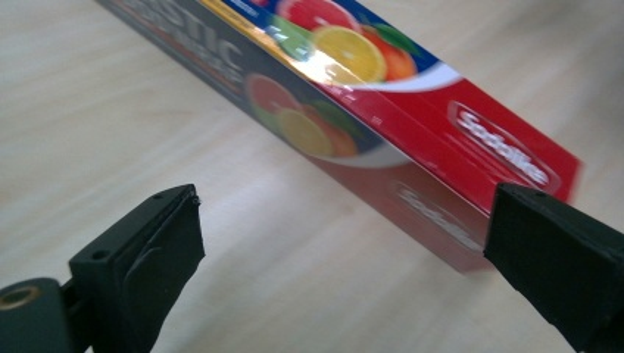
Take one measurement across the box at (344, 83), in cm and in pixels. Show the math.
Actual size ~ 7.2 cm
Endpoints: (296, 149), (389, 24)
Size in the image = sqrt((389 - 296)**2 + (149 - 24)**2) = 156 px
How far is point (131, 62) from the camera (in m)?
0.17
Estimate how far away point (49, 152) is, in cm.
14.2
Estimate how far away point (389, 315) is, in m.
0.15
